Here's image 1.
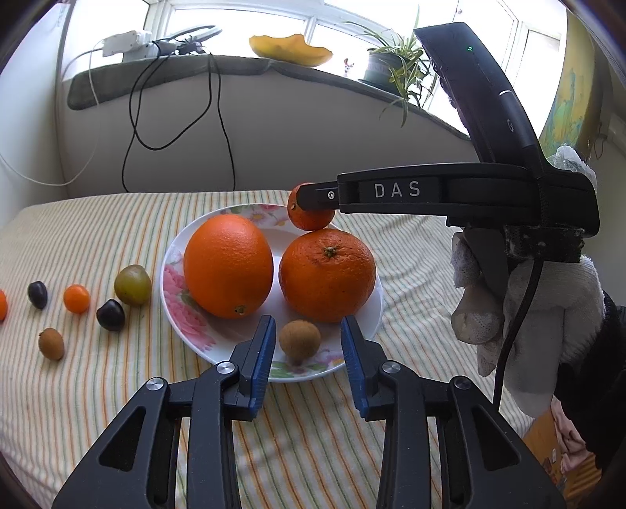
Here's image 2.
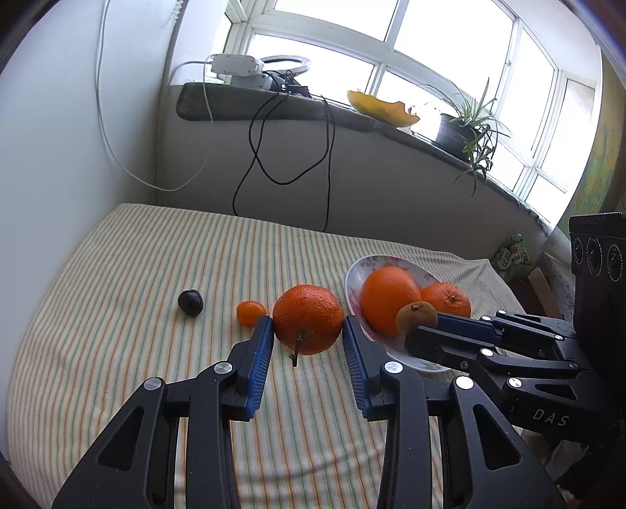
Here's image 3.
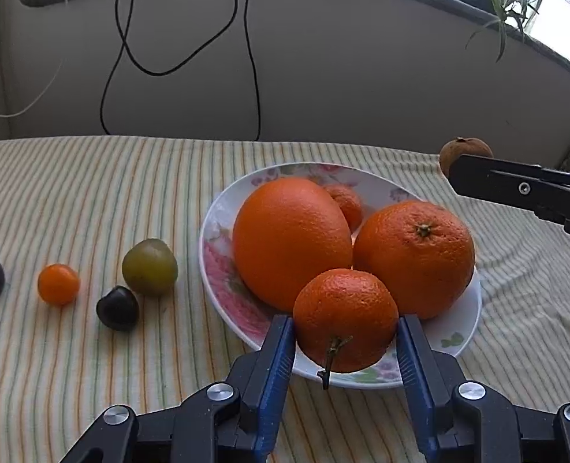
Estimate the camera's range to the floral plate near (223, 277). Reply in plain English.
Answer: The floral plate near (223, 277) sits 186 millimetres from the camera.
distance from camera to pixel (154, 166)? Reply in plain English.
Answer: From where the picture was taken, pixel (154, 166) is about 285 millimetres away.
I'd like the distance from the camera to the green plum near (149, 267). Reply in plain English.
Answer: The scene depth at the green plum near (149, 267) is 187 millimetres.
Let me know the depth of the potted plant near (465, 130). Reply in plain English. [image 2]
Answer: The potted plant near (465, 130) sits 452 millimetres from the camera.
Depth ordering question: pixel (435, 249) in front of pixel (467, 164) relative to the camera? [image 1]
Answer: No
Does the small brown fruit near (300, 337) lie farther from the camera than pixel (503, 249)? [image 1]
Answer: Yes
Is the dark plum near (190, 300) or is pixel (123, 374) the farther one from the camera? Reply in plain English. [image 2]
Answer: Out of the dark plum near (190, 300) and pixel (123, 374), the one further from the camera is the dark plum near (190, 300).
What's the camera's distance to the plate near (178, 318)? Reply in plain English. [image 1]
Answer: The plate near (178, 318) appears at a camera distance of 133 millimetres.
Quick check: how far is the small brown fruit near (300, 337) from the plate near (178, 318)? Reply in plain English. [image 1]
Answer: As the crow flies, the small brown fruit near (300, 337) to the plate near (178, 318) is 79 millimetres.
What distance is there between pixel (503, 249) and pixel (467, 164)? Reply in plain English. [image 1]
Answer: In the real scene, pixel (503, 249) and pixel (467, 164) are separated by 49 millimetres, point to point.
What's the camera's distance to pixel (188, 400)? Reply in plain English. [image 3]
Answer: The distance between the lens and pixel (188, 400) is 78 millimetres.
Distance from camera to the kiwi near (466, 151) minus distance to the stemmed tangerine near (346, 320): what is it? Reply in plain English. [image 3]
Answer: The front-to-back separation from the stemmed tangerine near (346, 320) back to the kiwi near (466, 151) is 39 millimetres.
